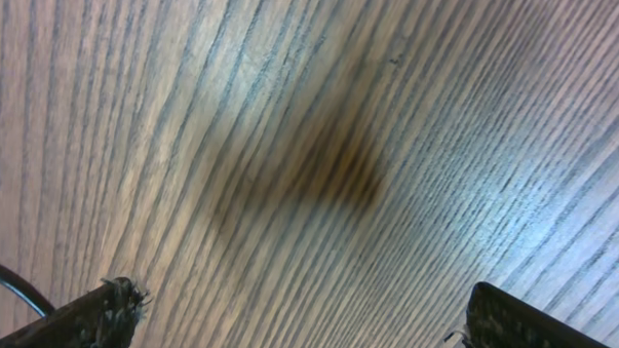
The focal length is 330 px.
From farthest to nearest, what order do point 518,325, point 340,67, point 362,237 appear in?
point 362,237 > point 340,67 > point 518,325

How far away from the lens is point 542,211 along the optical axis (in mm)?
128

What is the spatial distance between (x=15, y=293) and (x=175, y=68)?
5.73 inches

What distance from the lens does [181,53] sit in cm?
12.2

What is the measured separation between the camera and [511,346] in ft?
0.25

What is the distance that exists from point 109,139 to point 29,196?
51 millimetres

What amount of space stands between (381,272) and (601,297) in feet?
0.30

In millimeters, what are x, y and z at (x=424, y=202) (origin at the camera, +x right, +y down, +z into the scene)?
(45, 11, 131)

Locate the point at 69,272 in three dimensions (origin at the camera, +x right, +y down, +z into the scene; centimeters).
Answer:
(-11.6, 4.8, 15.8)

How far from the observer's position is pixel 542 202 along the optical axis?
0.13 meters

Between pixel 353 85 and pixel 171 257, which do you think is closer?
pixel 353 85

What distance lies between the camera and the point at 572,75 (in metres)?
0.11

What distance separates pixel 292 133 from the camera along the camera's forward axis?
0.418ft

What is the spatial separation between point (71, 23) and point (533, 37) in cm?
16.2

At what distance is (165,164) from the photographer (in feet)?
0.45

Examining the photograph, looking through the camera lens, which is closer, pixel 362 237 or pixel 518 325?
pixel 518 325

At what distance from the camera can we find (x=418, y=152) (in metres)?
0.12

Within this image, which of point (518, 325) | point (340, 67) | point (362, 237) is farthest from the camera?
point (362, 237)

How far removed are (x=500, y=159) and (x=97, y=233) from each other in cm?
17.3

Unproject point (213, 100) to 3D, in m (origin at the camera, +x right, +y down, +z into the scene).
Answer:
(-0.037, -0.028, 0.126)

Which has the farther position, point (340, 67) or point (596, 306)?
point (596, 306)

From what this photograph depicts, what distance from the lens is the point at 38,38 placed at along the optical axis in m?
0.12

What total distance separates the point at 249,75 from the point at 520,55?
0.09 meters
